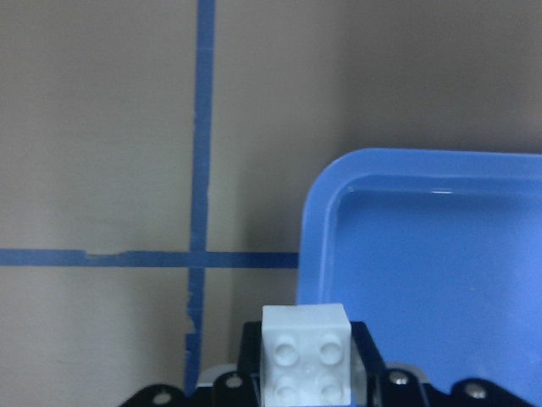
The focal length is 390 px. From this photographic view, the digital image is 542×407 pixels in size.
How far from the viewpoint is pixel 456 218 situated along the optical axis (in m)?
0.244

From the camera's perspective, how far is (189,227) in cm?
23.2

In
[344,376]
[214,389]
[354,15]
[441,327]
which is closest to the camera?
[214,389]

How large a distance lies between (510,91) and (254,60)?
0.513 ft

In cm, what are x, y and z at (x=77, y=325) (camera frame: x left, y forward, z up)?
(11.7, 23.4, -7.2)

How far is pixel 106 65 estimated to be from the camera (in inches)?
8.60

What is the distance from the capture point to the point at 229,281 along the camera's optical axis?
0.238 m

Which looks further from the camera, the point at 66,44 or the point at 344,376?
the point at 66,44

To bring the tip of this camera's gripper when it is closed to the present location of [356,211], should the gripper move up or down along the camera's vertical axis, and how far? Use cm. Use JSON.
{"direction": "up", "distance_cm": 5.4}

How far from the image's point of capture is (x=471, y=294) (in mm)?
251

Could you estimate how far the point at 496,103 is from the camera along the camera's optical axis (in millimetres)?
239

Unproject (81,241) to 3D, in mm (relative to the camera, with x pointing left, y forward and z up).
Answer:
(111, 228, -21)

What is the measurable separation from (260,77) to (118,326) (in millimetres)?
169

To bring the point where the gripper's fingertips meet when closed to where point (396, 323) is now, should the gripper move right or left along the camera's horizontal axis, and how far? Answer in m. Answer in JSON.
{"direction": "right", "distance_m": 0.066}

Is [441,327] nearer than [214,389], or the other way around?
[214,389]

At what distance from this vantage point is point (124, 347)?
0.238m

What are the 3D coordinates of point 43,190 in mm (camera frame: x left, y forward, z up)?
(131, 223, 8)

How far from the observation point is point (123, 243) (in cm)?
23.0

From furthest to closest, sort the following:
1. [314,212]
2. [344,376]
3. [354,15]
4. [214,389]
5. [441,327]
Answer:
[441,327] → [354,15] → [314,212] → [344,376] → [214,389]

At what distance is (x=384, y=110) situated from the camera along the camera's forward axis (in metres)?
0.234

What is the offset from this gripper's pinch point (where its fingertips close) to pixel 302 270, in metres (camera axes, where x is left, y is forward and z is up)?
(-0.003, 0.047, 0.023)

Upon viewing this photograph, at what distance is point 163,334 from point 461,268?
19.0 centimetres

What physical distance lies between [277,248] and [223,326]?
59mm

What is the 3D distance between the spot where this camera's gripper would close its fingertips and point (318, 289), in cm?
5.2

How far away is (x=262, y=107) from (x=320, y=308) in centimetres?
12.4

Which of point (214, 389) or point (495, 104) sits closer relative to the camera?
point (214, 389)

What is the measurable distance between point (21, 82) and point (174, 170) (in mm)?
95
